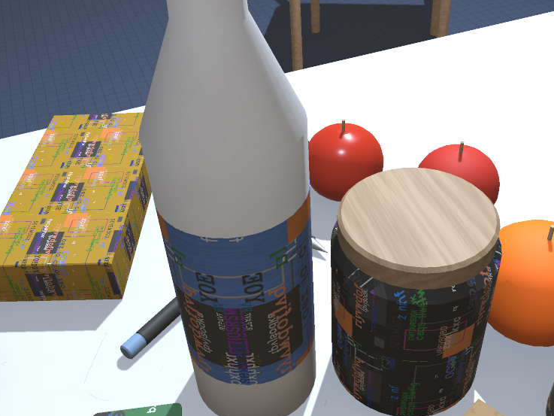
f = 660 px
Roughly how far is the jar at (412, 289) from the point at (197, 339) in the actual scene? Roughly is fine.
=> 118 mm
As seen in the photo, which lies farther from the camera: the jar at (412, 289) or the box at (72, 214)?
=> the box
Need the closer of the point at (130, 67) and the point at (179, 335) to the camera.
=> the point at (179, 335)
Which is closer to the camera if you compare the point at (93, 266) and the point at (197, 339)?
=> the point at (197, 339)
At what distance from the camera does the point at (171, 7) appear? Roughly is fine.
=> 253 mm
